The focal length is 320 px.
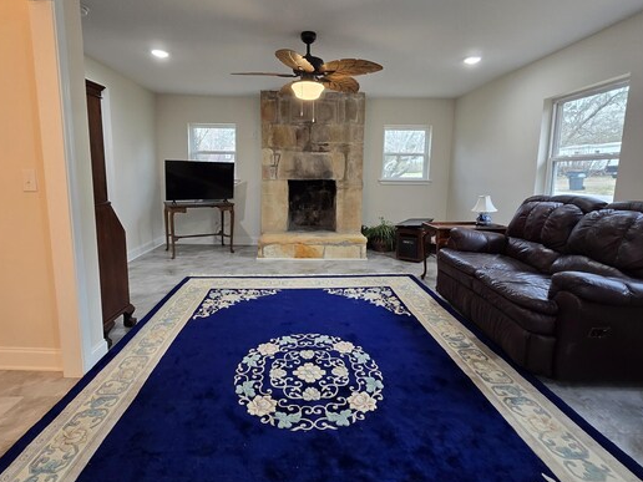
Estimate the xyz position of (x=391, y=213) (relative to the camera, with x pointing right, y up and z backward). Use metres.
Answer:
(1.24, 0.52, -5.79)

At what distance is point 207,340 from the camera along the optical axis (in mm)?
2367

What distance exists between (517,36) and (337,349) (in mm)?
3232

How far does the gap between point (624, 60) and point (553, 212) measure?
1338 mm

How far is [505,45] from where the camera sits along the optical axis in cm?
315

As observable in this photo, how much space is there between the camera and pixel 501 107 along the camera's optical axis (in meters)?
4.26

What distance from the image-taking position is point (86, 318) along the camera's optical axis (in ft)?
6.31

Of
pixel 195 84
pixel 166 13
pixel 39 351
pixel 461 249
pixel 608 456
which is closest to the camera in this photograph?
pixel 608 456

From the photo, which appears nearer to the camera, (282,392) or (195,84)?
(282,392)

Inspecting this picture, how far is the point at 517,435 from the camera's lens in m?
1.65

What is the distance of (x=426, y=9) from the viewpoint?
243 cm

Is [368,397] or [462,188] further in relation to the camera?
[462,188]

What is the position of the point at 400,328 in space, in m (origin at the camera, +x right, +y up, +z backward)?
(0.63, -0.70, -2.69)

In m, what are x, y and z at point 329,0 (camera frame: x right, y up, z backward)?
(0.05, 1.79, -2.25)

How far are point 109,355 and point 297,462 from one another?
4.94 feet

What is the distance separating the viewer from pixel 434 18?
2.57 metres

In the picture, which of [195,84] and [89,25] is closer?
[89,25]

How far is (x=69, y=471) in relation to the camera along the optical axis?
4.32ft

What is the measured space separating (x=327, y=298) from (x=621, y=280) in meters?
2.13

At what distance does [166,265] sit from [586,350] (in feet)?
14.0

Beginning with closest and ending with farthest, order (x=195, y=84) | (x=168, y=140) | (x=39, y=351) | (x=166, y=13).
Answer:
1. (x=39, y=351)
2. (x=166, y=13)
3. (x=195, y=84)
4. (x=168, y=140)

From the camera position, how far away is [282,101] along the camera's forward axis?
4775 mm

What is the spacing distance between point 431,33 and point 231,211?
139 inches
